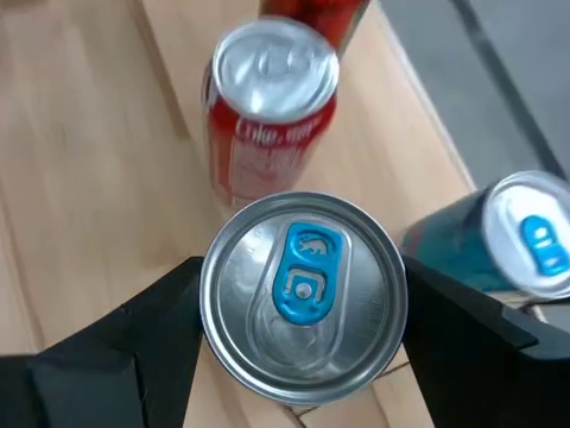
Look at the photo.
Determine whether point (350,328) or point (45,124) is closer to the camera. -> point (350,328)
Determine whether point (555,106) or point (130,124) is closer to the camera. -> point (130,124)
Determine whether point (127,93) or point (1,309) is closer to the camera. -> point (1,309)
What distance is point (492,148) from the camera at in cm? -> 143.5
Tell me how far it is between point (127,93) and point (350,328). Use cm. -> 31.5
